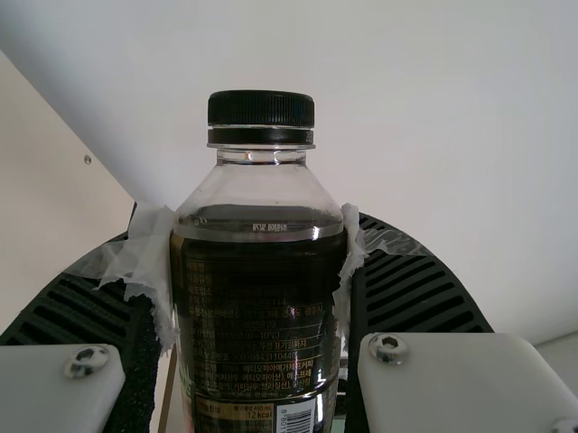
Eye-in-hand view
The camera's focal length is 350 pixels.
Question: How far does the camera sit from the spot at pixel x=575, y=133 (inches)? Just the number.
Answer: 22.4

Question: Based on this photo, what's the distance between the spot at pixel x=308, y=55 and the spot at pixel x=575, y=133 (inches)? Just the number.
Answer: 18.1

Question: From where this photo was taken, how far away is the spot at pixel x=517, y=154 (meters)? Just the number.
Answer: 0.607

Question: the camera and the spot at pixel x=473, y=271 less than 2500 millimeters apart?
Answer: Yes

